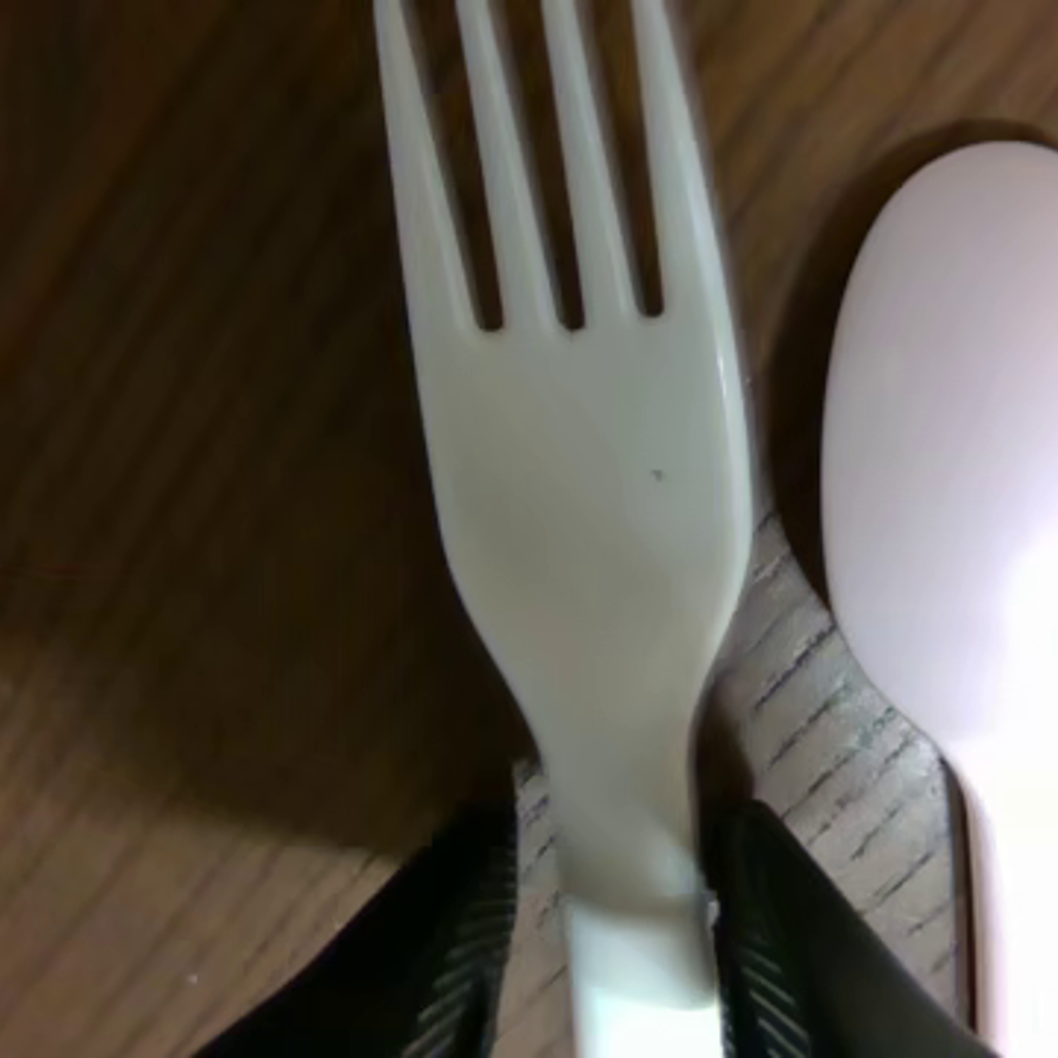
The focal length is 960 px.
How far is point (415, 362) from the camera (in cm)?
7.9
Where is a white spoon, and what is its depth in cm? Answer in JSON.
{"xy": [1027, 421], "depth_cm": 7.6}
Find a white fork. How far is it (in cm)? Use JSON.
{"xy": [583, 421], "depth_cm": 7.7}
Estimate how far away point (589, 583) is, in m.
0.081
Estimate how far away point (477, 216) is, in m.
0.074
